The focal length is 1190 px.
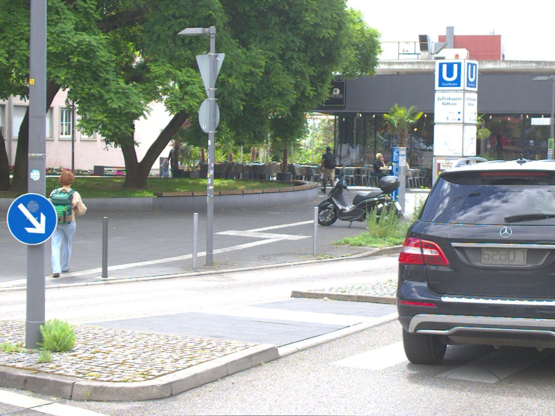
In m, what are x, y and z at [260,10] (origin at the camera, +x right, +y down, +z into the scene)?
(-0.42, -4.90, 29.63)

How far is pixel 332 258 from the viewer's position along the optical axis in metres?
22.3

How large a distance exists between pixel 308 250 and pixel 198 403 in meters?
15.1

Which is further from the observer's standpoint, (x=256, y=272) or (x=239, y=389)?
(x=256, y=272)

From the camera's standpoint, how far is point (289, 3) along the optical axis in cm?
3023

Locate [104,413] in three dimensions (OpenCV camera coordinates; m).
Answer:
(-1.15, 1.36, 7.92)

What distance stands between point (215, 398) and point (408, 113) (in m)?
37.8

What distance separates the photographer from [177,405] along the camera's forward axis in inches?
322

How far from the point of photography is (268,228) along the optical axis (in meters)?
27.4

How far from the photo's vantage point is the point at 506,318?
28.4ft

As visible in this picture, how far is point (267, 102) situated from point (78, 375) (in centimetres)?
2198

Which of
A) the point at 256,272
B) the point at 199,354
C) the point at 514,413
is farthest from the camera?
the point at 256,272

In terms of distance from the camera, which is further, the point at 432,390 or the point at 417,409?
the point at 432,390

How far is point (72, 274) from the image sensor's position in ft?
59.0

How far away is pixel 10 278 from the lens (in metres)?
17.4

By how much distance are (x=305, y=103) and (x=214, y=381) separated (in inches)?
900

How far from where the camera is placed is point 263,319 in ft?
43.8

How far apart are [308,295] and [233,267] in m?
5.15

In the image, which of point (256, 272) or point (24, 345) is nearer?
point (24, 345)

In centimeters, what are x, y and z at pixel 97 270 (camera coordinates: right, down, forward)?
(-288, 100, 1903)

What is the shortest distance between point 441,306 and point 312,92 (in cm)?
2264

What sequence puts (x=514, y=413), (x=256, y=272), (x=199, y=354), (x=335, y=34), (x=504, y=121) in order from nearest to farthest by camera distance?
(x=514, y=413)
(x=199, y=354)
(x=256, y=272)
(x=335, y=34)
(x=504, y=121)

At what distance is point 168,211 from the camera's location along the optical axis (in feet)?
101
